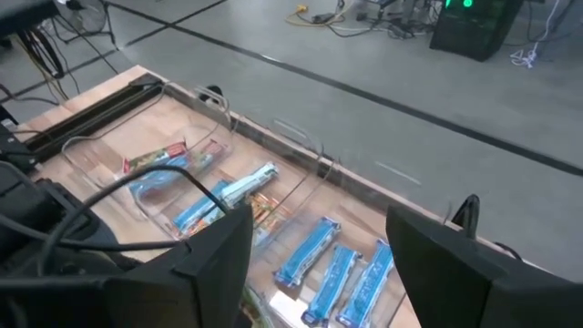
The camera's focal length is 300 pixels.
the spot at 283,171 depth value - 0.57 m.
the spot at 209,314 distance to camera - 0.07 m.
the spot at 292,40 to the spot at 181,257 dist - 3.04 m.
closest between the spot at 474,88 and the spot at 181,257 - The spot at 181,257.
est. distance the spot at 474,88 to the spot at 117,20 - 3.82 m.
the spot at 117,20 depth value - 3.46 m.
